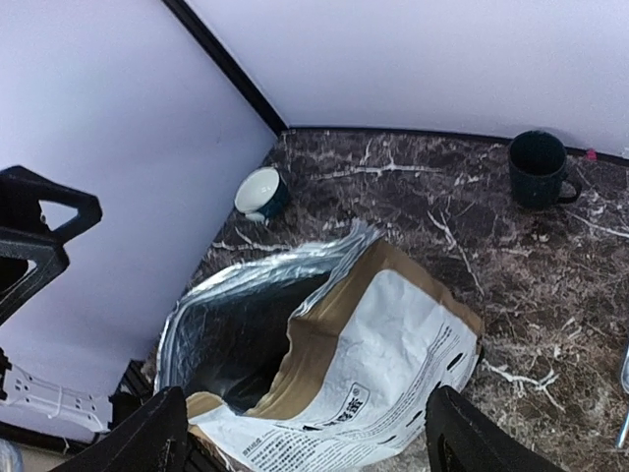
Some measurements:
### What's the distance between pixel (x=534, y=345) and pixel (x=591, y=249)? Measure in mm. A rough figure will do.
about 164 mm

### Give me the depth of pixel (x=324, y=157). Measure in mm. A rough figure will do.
about 724 mm

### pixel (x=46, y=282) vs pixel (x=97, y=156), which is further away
pixel (x=97, y=156)

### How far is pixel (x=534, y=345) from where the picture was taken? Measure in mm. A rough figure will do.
about 346 mm

